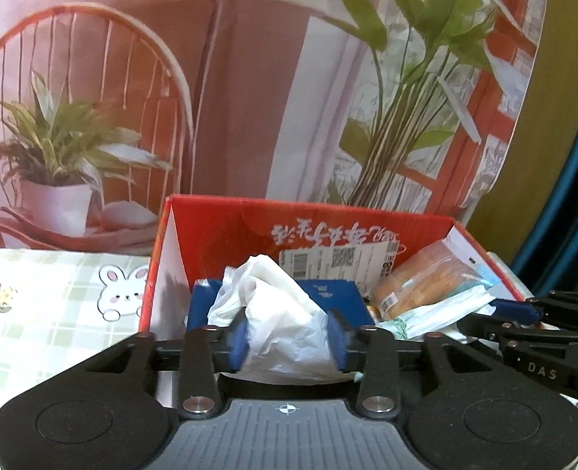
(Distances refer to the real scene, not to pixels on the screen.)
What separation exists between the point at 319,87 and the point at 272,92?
6.1 centimetres

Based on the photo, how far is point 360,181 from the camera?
474mm

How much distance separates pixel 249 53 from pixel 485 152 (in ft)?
1.329

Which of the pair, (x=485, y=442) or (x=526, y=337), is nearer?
(x=485, y=442)

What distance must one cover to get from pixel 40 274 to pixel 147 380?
346 millimetres

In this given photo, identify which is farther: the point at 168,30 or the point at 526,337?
the point at 168,30

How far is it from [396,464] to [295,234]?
24.2 centimetres

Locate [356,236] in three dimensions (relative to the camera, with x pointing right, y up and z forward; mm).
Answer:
(66, -1, 294)

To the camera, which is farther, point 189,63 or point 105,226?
point 105,226

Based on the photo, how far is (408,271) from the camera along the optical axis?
0.295 meters

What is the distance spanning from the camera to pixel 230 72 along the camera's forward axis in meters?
0.319

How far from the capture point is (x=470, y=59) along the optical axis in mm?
342

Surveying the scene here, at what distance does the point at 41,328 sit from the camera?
0.745ft

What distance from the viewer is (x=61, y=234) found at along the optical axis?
1.245ft

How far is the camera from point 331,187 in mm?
472

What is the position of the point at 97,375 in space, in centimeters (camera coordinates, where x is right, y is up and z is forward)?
(-4.9, -3.6, 6.1)

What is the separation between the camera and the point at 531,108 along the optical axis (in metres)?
0.421

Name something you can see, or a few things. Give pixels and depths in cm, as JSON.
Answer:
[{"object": "crumpled white plastic bag", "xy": [278, 321], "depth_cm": 13.4}, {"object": "open red cardboard box", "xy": [294, 209], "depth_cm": 26.5}]
